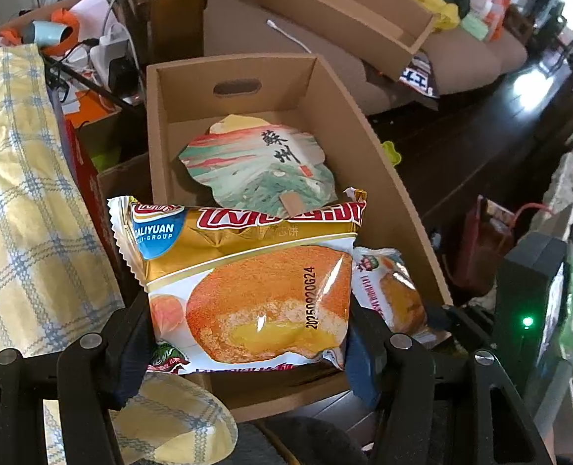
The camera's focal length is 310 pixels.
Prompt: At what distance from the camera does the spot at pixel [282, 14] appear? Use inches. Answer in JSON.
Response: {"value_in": 22}

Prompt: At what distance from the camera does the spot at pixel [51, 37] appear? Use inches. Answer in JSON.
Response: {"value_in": 15}

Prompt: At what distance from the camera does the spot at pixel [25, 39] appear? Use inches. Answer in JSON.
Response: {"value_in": 14}

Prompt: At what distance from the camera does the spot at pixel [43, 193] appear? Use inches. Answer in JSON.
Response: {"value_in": 6}

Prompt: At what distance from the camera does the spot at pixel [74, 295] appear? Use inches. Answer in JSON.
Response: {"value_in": 5}

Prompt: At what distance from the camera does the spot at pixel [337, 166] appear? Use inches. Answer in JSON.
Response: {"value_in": 16}

